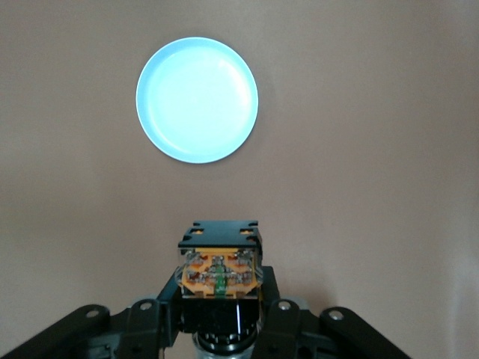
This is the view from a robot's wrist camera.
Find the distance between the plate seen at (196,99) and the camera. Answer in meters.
0.455m

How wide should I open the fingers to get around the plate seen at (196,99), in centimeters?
18.6cm

